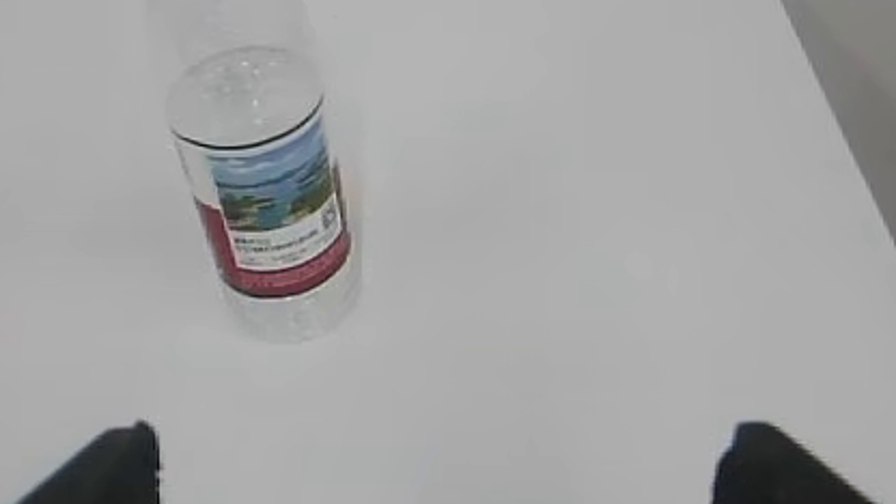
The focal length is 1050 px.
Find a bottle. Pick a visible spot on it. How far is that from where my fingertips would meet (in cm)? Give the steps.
Where the fingertips would meet: at (429, 459), depth ≈ 12.1 cm
Bottle: at (246, 95), depth ≈ 39.3 cm
Ahead = object depth − fingertip depth = 39.3 − 12.1 = 27.2 cm
Right of the fingertips ≈ -7.1 cm
Down from the fingertips ≈ -7.8 cm
Straight-line distance = √(ahead² + right² + down²) = √(27.2² + (-7.1)² + (-7.8)²) = 29.2 cm
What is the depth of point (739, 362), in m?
0.475
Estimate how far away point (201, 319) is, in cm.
50.4
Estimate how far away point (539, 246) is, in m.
0.528
